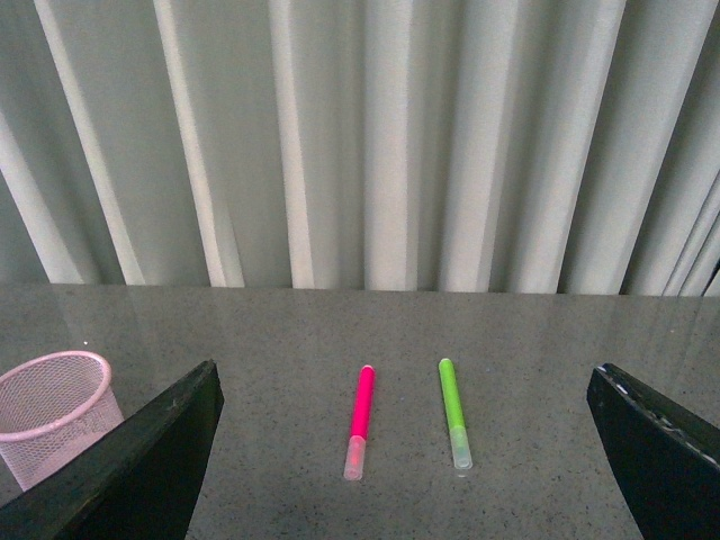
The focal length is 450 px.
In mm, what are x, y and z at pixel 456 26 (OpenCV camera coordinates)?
(109, -284, 507)

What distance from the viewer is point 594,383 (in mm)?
98

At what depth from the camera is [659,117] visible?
0.508 meters

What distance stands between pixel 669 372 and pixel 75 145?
0.791m

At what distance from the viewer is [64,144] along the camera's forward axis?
605 mm

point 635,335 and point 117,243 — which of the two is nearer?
point 635,335

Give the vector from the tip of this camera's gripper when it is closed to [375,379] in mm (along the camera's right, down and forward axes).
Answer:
(8, 90, 385)

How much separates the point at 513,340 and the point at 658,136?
292 millimetres

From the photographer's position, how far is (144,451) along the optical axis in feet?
0.235

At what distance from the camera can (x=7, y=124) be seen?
1.771ft

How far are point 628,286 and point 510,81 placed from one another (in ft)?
1.197

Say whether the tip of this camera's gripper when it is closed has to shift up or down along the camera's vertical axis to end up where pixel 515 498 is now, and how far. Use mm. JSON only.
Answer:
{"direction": "down", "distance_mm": 158}

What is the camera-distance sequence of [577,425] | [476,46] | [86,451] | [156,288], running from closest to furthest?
1. [86,451]
2. [577,425]
3. [476,46]
4. [156,288]

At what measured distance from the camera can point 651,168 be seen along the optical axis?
0.540m

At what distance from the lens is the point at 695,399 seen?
1.507 ft

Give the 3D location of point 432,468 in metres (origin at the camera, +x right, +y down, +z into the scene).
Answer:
(0.062, 0.167, 0.386)

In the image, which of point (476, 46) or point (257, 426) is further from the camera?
point (476, 46)

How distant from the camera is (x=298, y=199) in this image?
588mm

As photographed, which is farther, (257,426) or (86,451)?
(257,426)

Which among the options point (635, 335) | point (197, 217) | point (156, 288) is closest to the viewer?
point (635, 335)

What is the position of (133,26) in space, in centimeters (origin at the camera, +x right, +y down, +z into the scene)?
(-26.7, -29.3, 52.2)

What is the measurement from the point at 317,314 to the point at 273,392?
14.9cm

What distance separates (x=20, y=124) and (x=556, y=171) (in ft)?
2.199

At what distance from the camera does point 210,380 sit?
0.312 feet

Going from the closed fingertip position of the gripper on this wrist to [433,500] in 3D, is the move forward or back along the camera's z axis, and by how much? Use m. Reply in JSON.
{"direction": "forward", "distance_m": 0.260}

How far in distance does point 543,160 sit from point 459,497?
0.414 metres

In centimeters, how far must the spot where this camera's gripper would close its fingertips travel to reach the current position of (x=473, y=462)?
33.4
